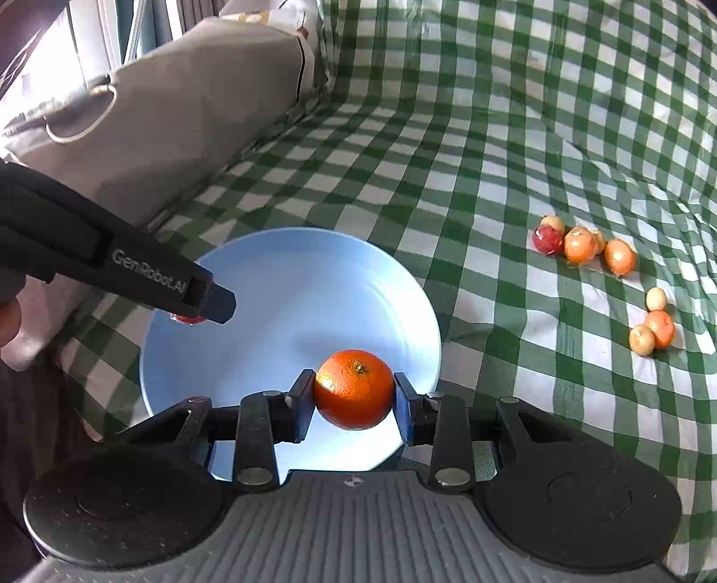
- viewer distance to the pale blue plate @ <291, 278>: 25.4 centimeters.
- camera-to-green-and-white checked cloth @ <493, 134> distance: 42.9 centimeters.
- the point at <445, 377> camera distance: 21.2 centimeters.
- direct distance the green-and-white checked cloth @ <493, 134>–the pale blue plate @ <291, 278>: 38.7 centimeters.
